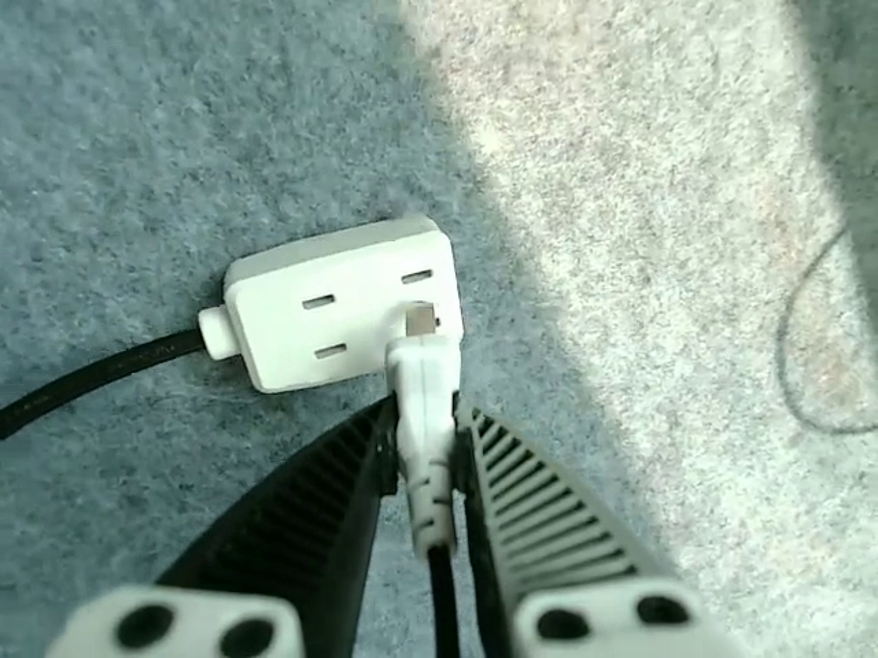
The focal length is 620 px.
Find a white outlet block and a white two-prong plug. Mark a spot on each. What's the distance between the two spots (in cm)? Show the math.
White outlet block: pixel (338, 322), depth ≈ 13.6 cm
White two-prong plug: pixel (423, 377), depth ≈ 12.1 cm
Offset in the image plane ≈ 2.2 cm
Depth offset = 13.6 − 12.1 = 1.5 cm
Straight-line distance = √(offset in the image plane² + depth offset²) = √(2.2² + 1.5²) = 2.7 cm
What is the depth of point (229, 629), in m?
0.071
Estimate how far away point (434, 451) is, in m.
0.119
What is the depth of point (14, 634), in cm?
17.2
